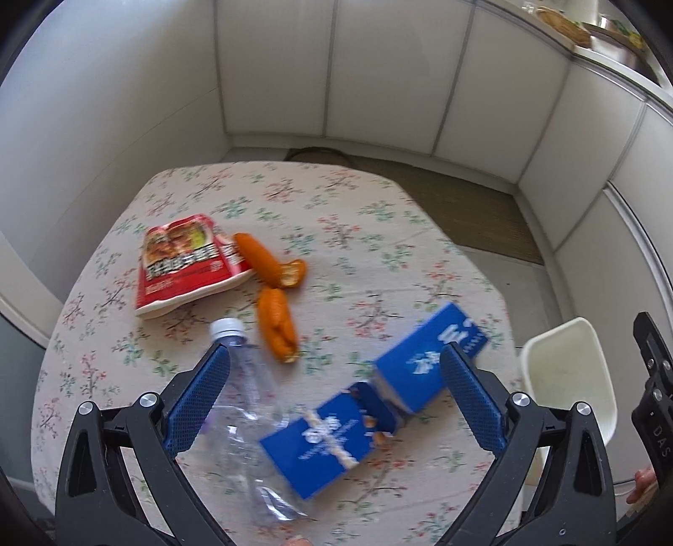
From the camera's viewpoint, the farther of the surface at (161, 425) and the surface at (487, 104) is the surface at (487, 104).
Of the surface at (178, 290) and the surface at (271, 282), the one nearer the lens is the surface at (178, 290).
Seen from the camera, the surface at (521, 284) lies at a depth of 0.636 m.
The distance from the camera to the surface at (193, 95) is 0.569 m.
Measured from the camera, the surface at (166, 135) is 0.527 m away.
